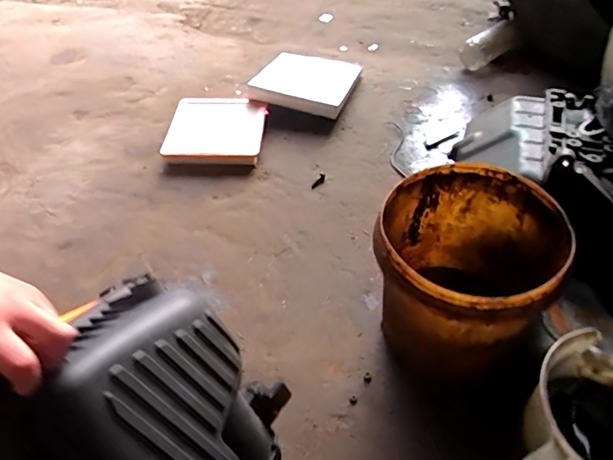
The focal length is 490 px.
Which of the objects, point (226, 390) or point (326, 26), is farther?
point (326, 26)

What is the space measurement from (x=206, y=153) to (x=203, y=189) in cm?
12.0

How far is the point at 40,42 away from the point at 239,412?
165.8 centimetres

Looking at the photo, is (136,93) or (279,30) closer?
(136,93)

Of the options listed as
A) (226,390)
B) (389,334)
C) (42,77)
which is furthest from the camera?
(42,77)

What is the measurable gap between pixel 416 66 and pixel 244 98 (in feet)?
1.967

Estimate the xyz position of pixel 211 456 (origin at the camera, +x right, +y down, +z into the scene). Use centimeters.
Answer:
(-8.7, 20.6, 45.0)

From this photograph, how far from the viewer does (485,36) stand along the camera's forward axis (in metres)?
1.685

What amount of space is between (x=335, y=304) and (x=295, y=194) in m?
0.317

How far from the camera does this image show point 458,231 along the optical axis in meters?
0.888

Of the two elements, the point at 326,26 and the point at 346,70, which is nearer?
the point at 346,70

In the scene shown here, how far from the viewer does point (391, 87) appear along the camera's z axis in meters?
1.466

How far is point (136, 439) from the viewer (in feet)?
1.321

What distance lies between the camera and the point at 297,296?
955 millimetres

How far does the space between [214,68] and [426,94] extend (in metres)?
0.671

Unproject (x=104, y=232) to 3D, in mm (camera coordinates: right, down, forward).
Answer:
(-450, 5, 1101)

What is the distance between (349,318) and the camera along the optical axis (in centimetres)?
92.1

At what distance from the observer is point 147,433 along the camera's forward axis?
411mm

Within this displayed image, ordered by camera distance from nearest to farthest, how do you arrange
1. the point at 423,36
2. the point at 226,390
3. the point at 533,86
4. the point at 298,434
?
the point at 226,390 → the point at 298,434 → the point at 533,86 → the point at 423,36

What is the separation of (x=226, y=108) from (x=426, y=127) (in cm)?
54.1

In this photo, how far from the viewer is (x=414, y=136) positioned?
1.293 m

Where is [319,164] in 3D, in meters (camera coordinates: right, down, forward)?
(0.033, -0.163, 1.233)

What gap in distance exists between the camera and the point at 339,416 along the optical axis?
0.790 meters
